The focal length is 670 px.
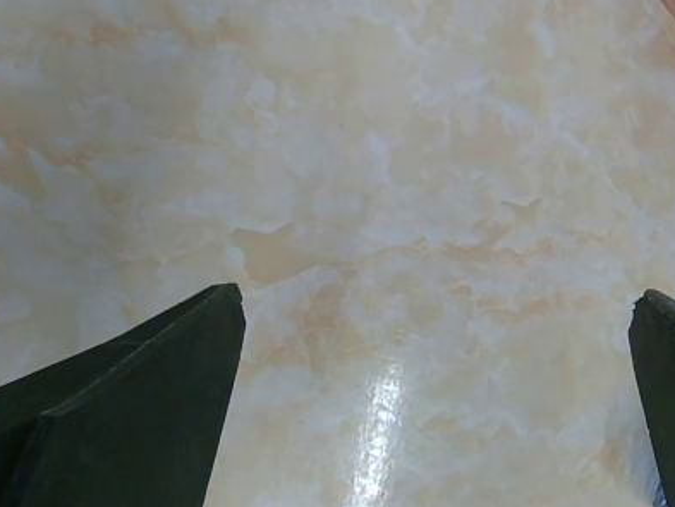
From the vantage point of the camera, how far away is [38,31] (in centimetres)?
30.5

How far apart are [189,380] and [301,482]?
0.22 meters

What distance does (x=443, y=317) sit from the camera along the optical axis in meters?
0.35

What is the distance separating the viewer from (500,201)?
0.37 metres

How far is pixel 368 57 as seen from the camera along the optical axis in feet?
1.16

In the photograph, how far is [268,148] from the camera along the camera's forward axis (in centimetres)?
33.3

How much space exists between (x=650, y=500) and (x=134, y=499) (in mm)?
373

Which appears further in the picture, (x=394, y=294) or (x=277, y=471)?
(x=394, y=294)

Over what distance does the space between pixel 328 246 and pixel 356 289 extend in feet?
0.08

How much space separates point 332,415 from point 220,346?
20.1 cm

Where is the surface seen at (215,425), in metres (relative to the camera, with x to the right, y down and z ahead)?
(-0.024, 0.034, 0.141)

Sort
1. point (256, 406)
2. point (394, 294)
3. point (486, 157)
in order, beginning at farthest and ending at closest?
point (486, 157)
point (394, 294)
point (256, 406)

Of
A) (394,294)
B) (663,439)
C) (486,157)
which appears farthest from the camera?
(486,157)

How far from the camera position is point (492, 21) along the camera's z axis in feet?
1.25

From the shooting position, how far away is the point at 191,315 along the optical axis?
0.424ft

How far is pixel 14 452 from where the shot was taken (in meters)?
0.08

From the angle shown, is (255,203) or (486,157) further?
(486,157)

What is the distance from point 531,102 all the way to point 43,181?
0.26 meters

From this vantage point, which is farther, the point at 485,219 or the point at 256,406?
the point at 485,219

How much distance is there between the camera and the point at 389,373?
34.3cm

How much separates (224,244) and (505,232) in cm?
15.5

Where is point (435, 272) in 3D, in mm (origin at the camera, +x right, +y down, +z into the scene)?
(53, 10, 355)

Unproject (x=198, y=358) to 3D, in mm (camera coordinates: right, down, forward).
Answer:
(-25, 19, 129)
